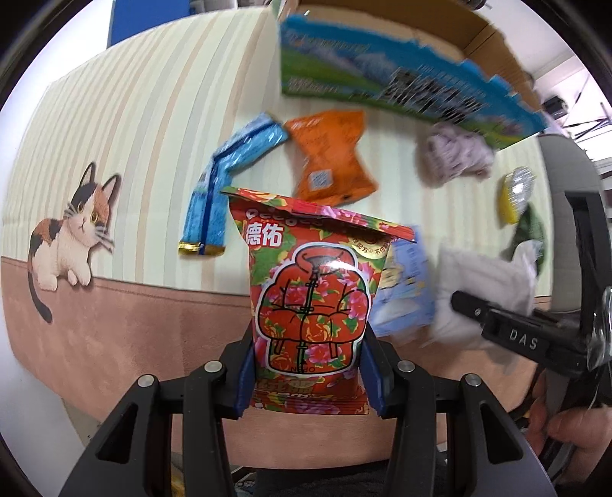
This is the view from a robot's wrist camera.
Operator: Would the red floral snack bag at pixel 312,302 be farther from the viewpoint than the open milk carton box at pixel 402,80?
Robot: nope
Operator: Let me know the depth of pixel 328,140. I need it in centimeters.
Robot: ~19.9 cm
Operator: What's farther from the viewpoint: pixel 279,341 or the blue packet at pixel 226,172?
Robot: the blue packet at pixel 226,172
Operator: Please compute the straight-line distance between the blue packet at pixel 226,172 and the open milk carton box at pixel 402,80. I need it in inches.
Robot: ~7.1 in
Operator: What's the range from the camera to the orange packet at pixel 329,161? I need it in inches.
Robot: ~7.9 in
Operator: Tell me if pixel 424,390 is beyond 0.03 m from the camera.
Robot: yep
